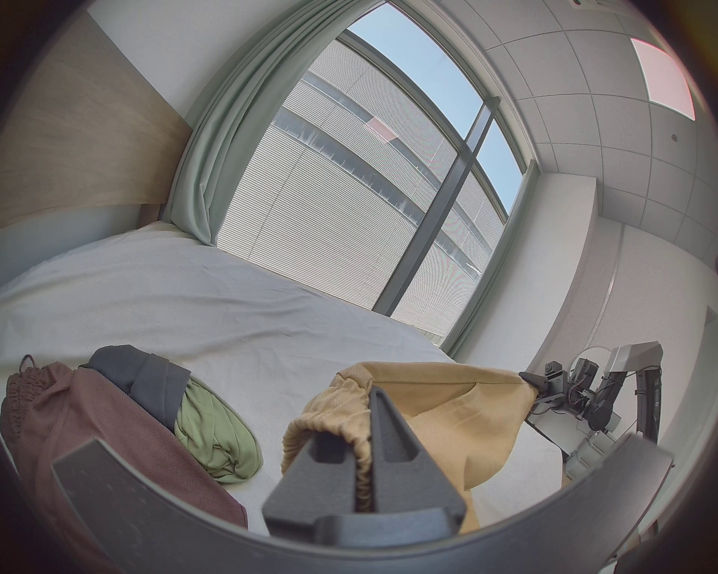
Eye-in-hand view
Which lies at a shorter distance from the camera: the surface at (353, 277) or the surface at (375, 355)?
(1) the surface at (375, 355) (2) the surface at (353, 277)
-> (1)
Which lies at a shorter distance from the camera: the surface at (505, 195) or the surface at (342, 240)?
(1) the surface at (505, 195) (2) the surface at (342, 240)
-> (2)
Which lies at a shorter distance from the camera: the surface at (452, 315) or the surface at (300, 170)?
(1) the surface at (300, 170) (2) the surface at (452, 315)
-> (1)
Could you estimate how far the surface at (363, 217) is from the camera?
(1) 262 cm (2) 1090 cm (3) 129 cm (4) 534 cm
-> (3)
